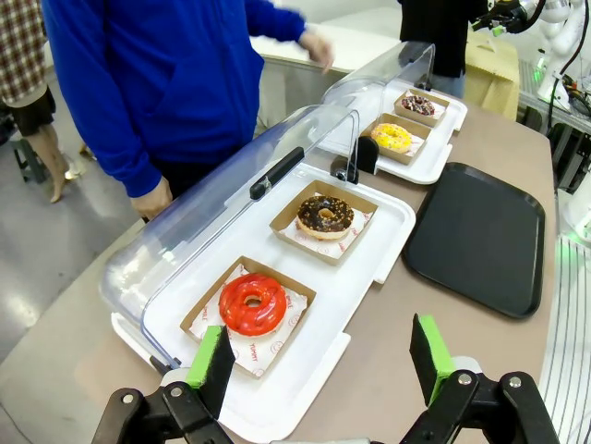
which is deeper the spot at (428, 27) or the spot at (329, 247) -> Of the spot at (428, 27) and the spot at (329, 247), the one farther from the camera is the spot at (428, 27).
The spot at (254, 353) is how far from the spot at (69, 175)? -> Going straight from the spot at (69, 175) to the spot at (254, 353) covers 257.7 centimetres.
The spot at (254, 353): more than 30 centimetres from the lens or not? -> yes
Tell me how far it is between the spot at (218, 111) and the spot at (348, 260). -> The real-world distance between the spot at (218, 111) and the spot at (348, 260) is approximately 35.5 centimetres.
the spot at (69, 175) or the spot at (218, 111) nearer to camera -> Checking the spot at (69, 175) against the spot at (218, 111), the one with less depth is the spot at (218, 111).
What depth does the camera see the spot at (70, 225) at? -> From the lens, the spot at (70, 225) is about 193.8 centimetres away.
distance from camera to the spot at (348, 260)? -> The distance from the camera to the spot at (348, 260) is 52.3 centimetres.
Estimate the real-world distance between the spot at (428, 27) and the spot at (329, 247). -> Measured in 3D, the distance from the spot at (428, 27) to the spot at (329, 247) is 96.6 centimetres.
